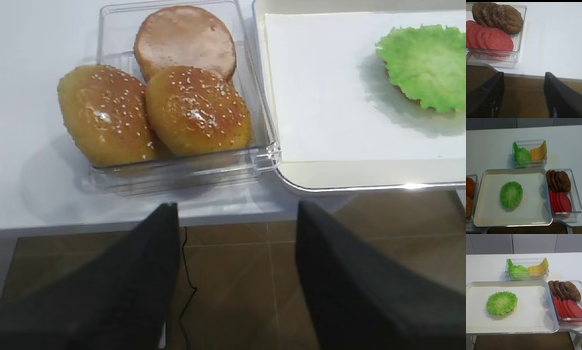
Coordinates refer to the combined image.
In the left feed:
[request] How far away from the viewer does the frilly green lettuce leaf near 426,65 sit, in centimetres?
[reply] 33.9 cm
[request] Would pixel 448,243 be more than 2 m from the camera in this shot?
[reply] nope
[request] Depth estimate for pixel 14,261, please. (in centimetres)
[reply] 105.8 cm
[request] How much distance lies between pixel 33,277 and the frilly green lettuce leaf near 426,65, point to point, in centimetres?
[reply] 110.4 cm
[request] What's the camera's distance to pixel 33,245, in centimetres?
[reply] 108.8 cm
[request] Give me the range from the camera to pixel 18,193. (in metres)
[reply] 0.293 m
